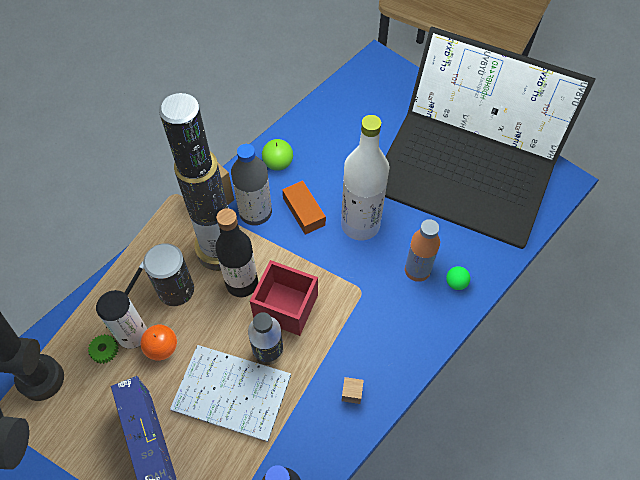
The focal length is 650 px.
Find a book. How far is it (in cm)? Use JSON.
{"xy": [231, 393], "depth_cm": 109.0}
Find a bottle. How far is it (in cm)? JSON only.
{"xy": [423, 251], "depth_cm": 110.7}
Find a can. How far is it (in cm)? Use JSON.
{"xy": [169, 274], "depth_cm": 107.5}
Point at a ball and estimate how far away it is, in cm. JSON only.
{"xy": [458, 278], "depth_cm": 116.2}
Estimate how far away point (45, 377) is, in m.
1.07
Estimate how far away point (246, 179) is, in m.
1.14
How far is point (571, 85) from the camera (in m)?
1.21
